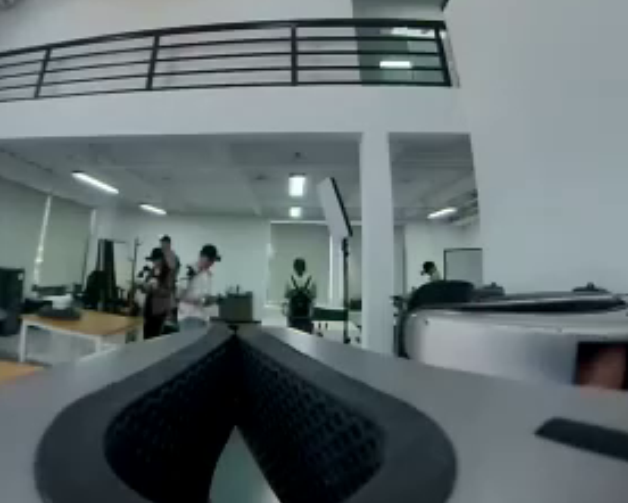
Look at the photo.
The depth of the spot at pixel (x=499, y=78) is 7 feet.
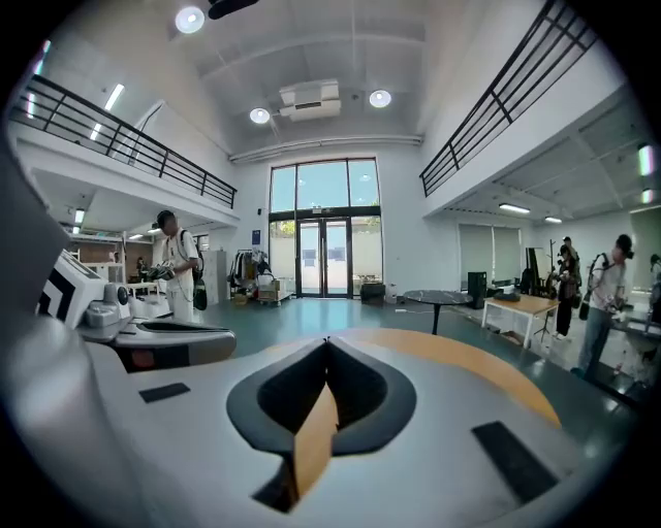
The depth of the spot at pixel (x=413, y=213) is 12 feet.
